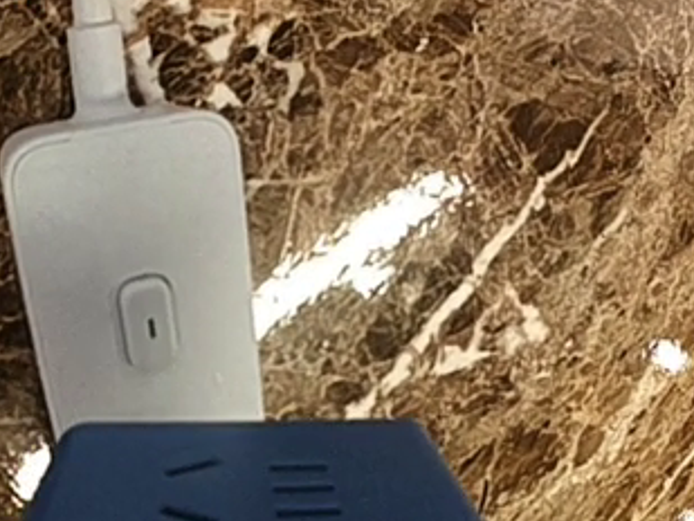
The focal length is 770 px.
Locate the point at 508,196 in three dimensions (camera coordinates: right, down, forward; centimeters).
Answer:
(4.5, -1.8, 21.4)

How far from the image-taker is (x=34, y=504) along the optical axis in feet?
0.28

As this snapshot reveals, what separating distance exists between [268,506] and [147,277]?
63 mm

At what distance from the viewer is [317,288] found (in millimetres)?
191

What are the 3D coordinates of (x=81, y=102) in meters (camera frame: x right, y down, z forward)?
(-0.048, -0.030, 0.135)

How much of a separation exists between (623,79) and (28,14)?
0.17 m

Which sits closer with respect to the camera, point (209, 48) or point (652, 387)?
point (209, 48)

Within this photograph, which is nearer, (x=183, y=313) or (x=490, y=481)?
(x=183, y=313)

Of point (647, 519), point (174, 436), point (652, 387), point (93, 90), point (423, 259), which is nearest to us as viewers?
point (174, 436)

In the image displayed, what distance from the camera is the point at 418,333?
0.695 ft

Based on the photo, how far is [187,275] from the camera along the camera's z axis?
143 mm

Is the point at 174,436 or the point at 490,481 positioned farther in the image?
the point at 490,481

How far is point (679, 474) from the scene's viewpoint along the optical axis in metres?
0.31

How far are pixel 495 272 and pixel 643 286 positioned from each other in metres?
0.07

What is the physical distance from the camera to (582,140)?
0.728 ft

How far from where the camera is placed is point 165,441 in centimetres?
10.6

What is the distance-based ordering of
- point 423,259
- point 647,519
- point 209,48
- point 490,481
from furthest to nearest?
1. point 647,519
2. point 490,481
3. point 423,259
4. point 209,48

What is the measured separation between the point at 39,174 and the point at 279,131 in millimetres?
64

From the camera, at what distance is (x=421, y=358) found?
0.21 metres

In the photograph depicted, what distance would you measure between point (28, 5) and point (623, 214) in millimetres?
186

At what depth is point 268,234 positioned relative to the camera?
180 millimetres

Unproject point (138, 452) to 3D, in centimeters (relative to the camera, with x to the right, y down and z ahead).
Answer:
(-2.9, 2.7, 10.2)
